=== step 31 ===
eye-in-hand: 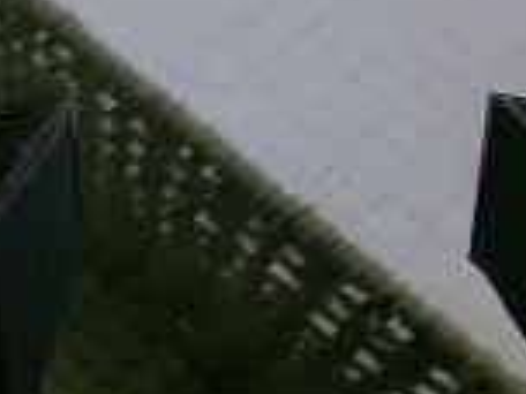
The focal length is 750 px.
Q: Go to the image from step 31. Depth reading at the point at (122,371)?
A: 25.8 cm.
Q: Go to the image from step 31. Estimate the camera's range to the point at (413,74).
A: 36.1 cm.
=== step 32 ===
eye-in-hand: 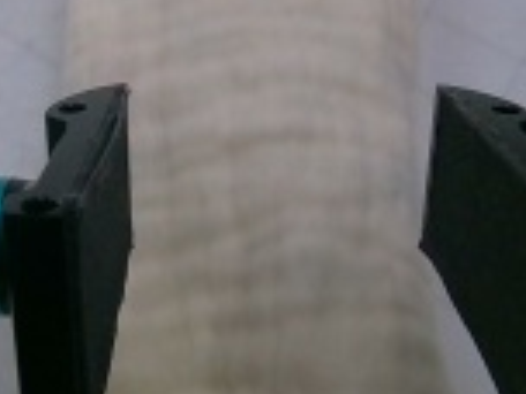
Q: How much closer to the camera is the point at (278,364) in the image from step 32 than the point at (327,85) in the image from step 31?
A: 22.4 cm.
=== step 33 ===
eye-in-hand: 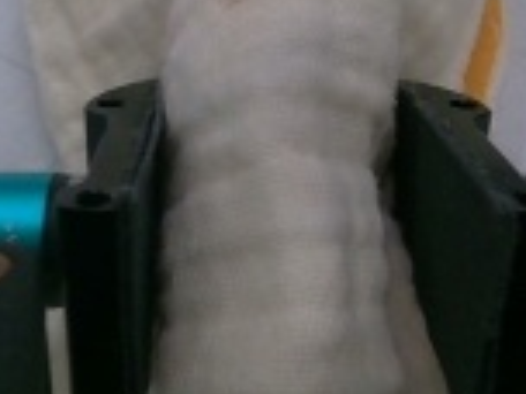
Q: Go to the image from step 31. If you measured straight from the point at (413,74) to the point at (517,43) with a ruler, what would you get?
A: 6.5 cm.
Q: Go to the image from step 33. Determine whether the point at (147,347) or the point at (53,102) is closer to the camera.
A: The point at (147,347).
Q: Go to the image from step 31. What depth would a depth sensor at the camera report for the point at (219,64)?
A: 34.3 cm.
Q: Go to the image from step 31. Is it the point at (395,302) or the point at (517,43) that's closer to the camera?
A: The point at (395,302).
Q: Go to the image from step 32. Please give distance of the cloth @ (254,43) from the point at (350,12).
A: 2.5 cm.
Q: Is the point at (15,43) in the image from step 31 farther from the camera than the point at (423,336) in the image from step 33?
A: Yes.
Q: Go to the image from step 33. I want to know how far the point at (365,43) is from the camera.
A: 8.7 cm.
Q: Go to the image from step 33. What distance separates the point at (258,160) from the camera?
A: 7.9 cm.
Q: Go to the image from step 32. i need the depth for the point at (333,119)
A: 15.7 cm.
